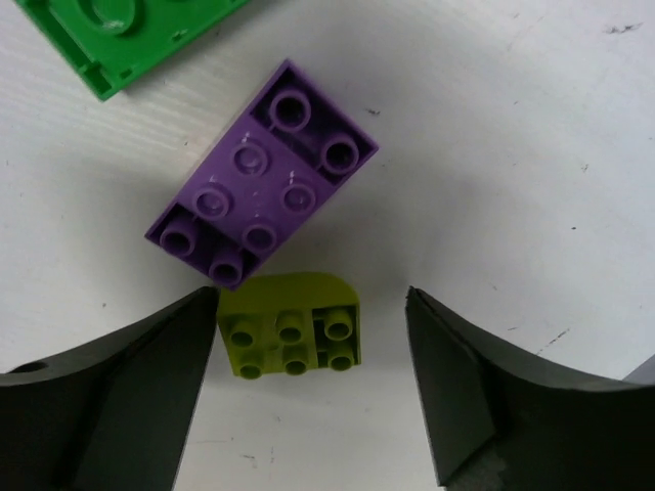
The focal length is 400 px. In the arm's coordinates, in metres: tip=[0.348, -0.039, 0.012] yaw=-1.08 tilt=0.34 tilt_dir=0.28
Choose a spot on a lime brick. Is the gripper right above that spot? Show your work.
Lime brick: pixel (292, 338)
Where the gripper would land: (310, 296)
Offset right in the image: about -0.007 m
Offset up in the image: about -0.003 m
Image right, in the arm's axes = (cos(yaw), sin(yaw)) = (cos(-1.08), sin(-1.08)) = (0.471, -0.882)
Image up, in the arm's axes = (-sin(yaw), cos(yaw)) = (0.882, 0.471)
Move = offset right * image right + offset up * image up = -0.007 * (0.471, -0.882) + (-0.003) * (0.882, 0.471) = (-0.006, 0.005) m
Target = tip + move = (0.348, -0.039) + (-0.006, 0.005) = (0.342, -0.034) m
Distance to move = sqrt((-0.006)^2 + 0.005^2) = 0.008 m
Lined up (within 0.02 m)? 0.008 < 0.02, so yes
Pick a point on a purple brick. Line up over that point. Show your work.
Purple brick: pixel (264, 199)
Where the gripper would land: (310, 296)
Offset right in the image: about -0.013 m
Offset up in the image: about 0.048 m
Image right, in the arm's axes = (cos(yaw), sin(yaw)) = (cos(-1.08), sin(-1.08)) = (0.471, -0.882)
Image up, in the arm's axes = (-sin(yaw), cos(yaw)) = (0.882, 0.471)
Move = offset right * image right + offset up * image up = -0.013 * (0.471, -0.882) + 0.048 * (0.882, 0.471) = (0.036, 0.034) m
Target = tip + move = (0.348, -0.039) + (0.036, 0.034) = (0.384, -0.005) m
Distance to move = sqrt(0.036^2 + 0.034^2) = 0.050 m
Already lined up (within 0.02 m)? 0.050 >= 0.02, so no
